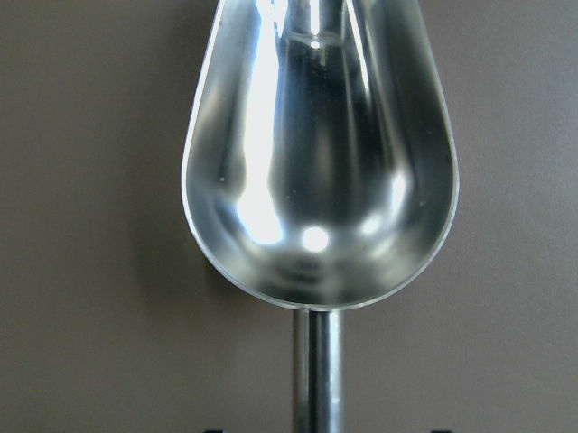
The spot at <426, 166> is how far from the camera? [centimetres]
Roughly 16.5 cm
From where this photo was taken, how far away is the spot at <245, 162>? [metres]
Roughly 0.176 m
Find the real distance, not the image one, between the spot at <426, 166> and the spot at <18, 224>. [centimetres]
Roughly 18.6 cm
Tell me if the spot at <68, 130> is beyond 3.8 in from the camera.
Yep
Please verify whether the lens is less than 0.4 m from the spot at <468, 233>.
Yep
